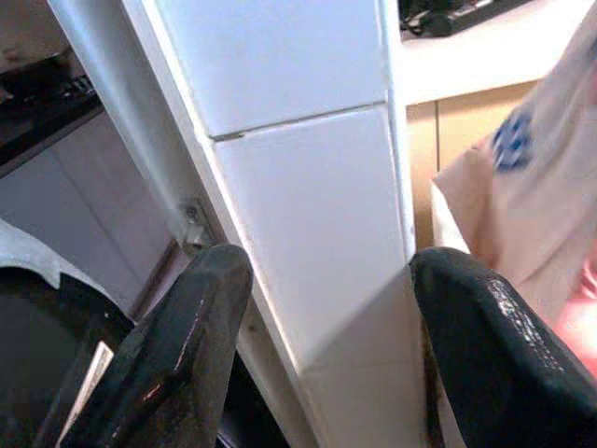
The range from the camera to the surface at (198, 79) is 222 mm.
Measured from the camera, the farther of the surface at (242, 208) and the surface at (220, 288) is the surface at (242, 208).
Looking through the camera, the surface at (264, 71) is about 220 mm away.
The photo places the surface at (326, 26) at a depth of 205 mm.
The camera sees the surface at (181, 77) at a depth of 219 mm.
